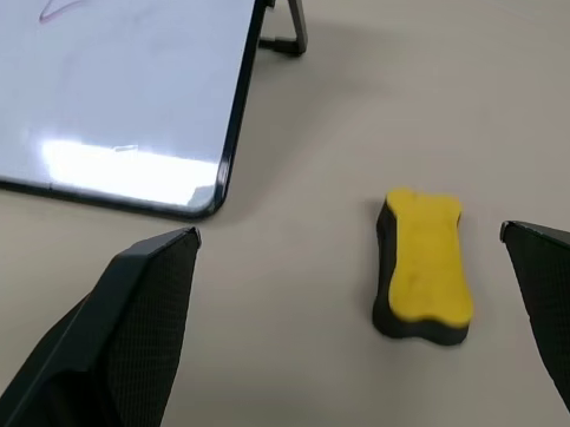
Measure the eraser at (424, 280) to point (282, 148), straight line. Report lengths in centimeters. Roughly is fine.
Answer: around 11 cm
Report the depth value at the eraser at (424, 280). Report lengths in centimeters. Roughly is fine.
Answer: around 19 cm
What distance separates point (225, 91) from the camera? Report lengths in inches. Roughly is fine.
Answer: around 8 in
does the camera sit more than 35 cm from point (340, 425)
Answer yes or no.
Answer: no
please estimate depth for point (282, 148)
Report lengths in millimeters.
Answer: around 253 mm
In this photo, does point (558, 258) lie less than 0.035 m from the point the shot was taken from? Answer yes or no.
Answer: no
